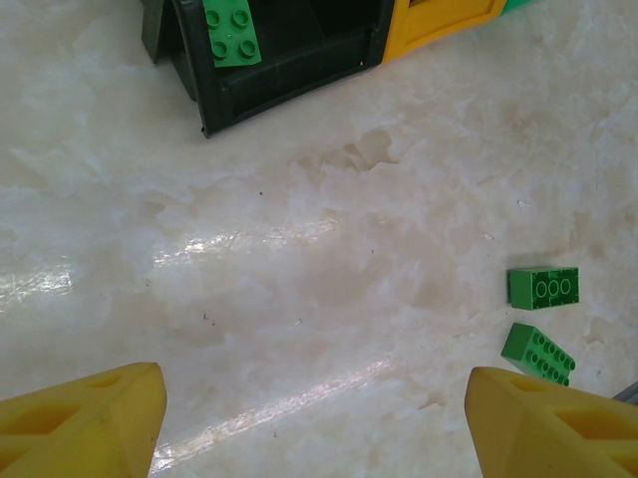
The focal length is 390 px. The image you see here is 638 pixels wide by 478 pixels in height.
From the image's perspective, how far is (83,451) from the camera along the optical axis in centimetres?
6.3

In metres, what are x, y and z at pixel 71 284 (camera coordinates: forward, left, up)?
(0.195, 0.121, -0.021)

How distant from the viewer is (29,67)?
0.189m

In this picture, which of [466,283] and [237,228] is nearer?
[237,228]

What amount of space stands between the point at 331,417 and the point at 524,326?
185 mm

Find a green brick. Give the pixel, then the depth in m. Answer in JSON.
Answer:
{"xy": [231, 32], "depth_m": 0.210}

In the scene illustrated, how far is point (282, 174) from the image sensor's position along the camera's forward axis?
245 millimetres

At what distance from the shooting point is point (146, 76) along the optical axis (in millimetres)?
212

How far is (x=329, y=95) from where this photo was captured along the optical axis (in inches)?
10.25

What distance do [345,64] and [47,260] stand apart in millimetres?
190

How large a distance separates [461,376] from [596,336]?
0.601 ft

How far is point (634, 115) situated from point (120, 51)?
50.2 centimetres

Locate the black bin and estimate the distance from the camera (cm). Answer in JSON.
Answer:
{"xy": [279, 70], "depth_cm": 19.7}

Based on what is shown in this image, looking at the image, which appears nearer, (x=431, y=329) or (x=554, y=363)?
(x=431, y=329)

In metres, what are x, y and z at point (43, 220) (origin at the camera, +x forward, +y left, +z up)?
(0.191, 0.132, 0.011)

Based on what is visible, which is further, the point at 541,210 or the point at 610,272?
the point at 610,272

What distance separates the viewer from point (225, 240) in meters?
0.230

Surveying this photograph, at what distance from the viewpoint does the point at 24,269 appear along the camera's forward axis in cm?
18.7

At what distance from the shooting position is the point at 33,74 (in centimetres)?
19.0
